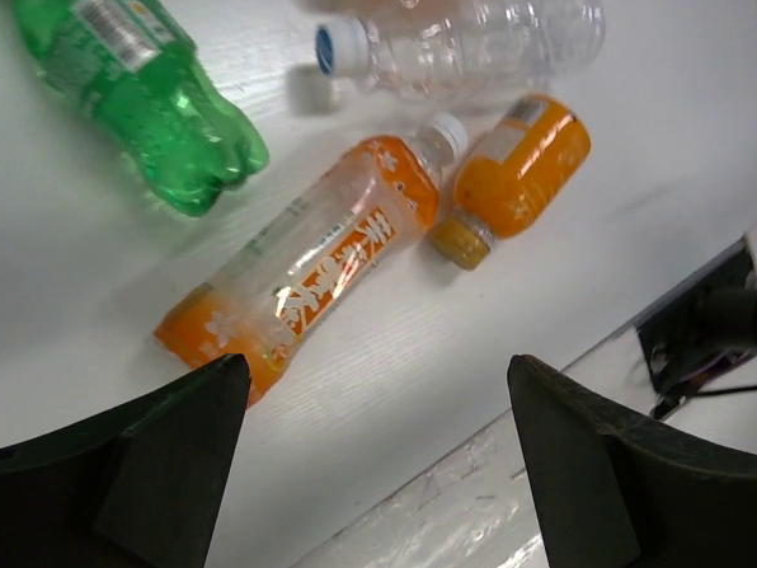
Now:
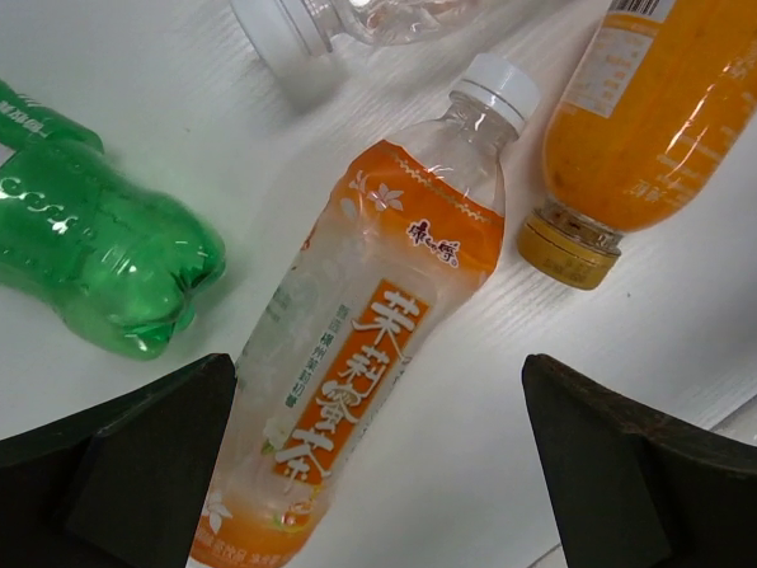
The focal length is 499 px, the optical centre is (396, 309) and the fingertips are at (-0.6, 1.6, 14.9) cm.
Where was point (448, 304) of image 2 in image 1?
[405, 238]
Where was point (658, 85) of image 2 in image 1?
[526, 156]
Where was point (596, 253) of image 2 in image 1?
[480, 242]
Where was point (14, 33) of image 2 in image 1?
out of view
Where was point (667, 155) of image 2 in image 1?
[527, 191]
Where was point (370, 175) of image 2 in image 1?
[381, 145]
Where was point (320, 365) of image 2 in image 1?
[328, 244]
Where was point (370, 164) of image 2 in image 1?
[382, 140]
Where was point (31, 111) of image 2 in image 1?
[169, 25]
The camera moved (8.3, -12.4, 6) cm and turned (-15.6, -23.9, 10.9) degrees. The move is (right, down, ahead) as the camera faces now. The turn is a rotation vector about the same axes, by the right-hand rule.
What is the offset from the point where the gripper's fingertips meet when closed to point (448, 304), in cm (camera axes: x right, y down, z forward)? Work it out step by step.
Same point in image 1: (405, 238)
Lens distortion: small
With the camera's turn undone = (405, 238) rotated by (15.6, 23.9, -10.9) degrees = (607, 50)
Disparity in y = 50 − 304 = -254 px
Pixels from centre = 50 − 309 = -259 px
Depth = (focal length × move down − pixels from centre × move ahead) / disparity = (499 × (-12.4) − (-259) × 6) / (-254) = (-6187.6 − (-1554)) / (-254) = -4633.6 / (-254) = 18.2 cm
Right of the camera = (x − centre x) × depth / focal length = (448 − 396) × 18.2 / 499 = 1.9 cm
Down from the camera = (y − centre y) × depth / focal length = (304 − 309) × 18.2 / 499 = -0.2 cm
Offset = (right, down, depth) − fingertips = (1.9, -0.2, 18.2) − (-0.6, 1.6, 14.9) = (2.5, -1.8, 3.3) cm
Would closing now pinch that exact spot? no
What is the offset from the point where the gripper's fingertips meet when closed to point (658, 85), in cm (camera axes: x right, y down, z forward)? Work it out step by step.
Same point in image 1: (526, 156)
Lens distortion: small
With the camera's turn undone = (526, 156) rotated by (15.6, 23.9, -10.9) degrees = (776, -133)
Disparity in y = -133 − 85 = -218 px
Pixels from centre = -133 − 309 = -442 px
Depth = (focal length × move down − pixels from centre × move ahead) / disparity = (499 × (-12.4) − (-442) × 6) / (-218) = (-6187.6 − (-2652)) / (-218) = -3535.6 / (-218) = 16.2 cm
Right of the camera ≈ 8.6 cm
Down from the camera ≈ -7.4 cm
Offset = (right, down, depth) − fingertips = (8.6, -7.4, 16.2) − (-0.6, 1.6, 14.9) = (9.2, -9.0, 1.3) cm
Would closing now pinch that exact spot? no
